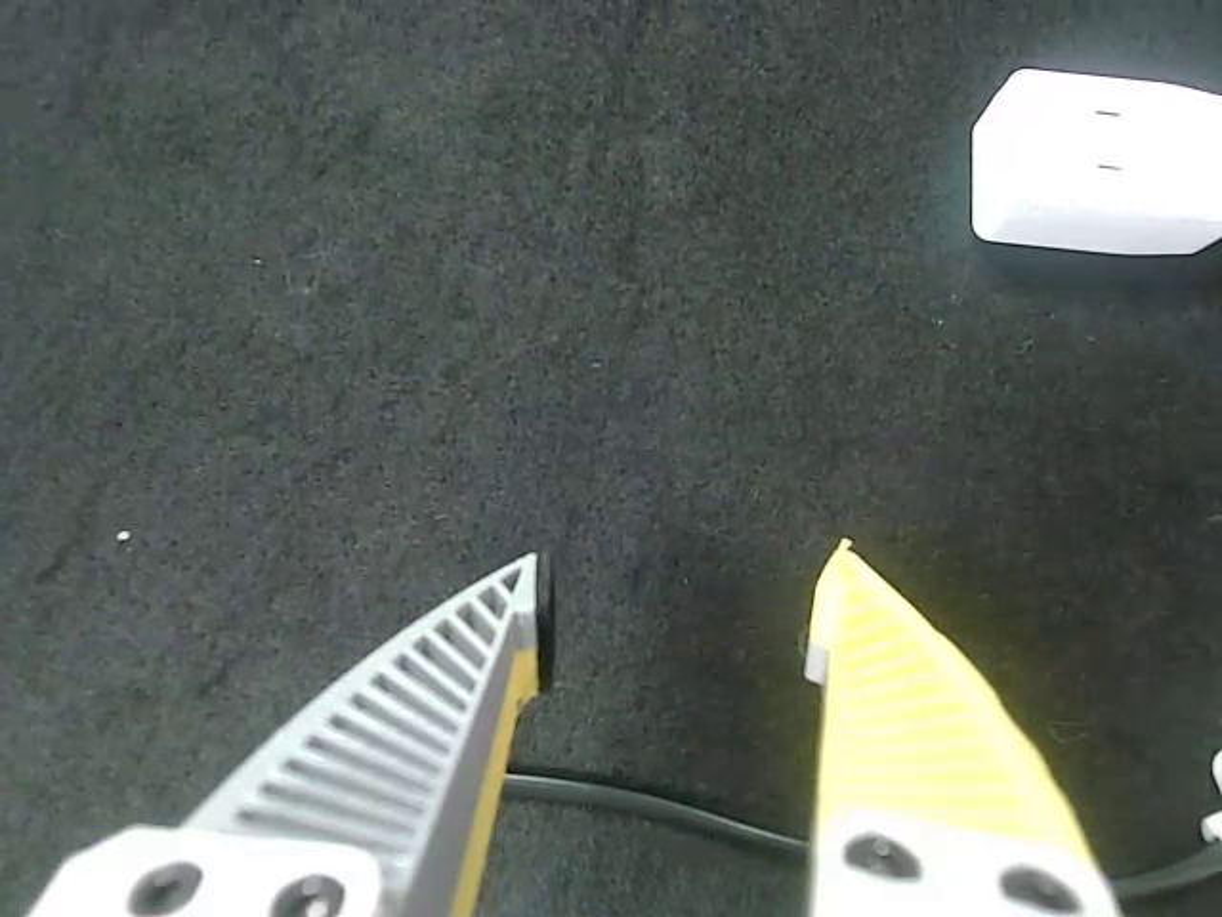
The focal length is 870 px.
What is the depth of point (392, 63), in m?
0.195
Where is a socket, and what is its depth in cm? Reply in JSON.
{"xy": [1096, 163], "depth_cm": 16.7}
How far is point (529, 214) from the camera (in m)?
0.187
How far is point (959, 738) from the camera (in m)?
0.093
